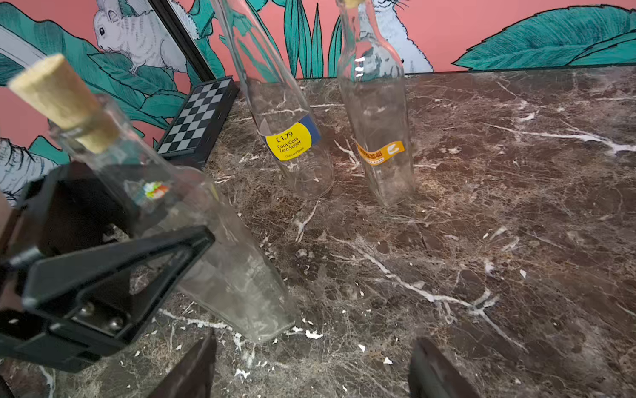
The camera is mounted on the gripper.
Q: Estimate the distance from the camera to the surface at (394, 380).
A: I'd say 289 mm.
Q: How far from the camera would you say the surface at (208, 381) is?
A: Around 88 mm.
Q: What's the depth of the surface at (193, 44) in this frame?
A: It's roughly 752 mm from the lens.
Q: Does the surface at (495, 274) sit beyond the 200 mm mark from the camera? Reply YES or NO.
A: YES
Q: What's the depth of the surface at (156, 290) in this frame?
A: Maybe 162 mm.
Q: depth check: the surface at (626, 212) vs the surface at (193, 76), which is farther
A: The farther one is the surface at (193, 76).
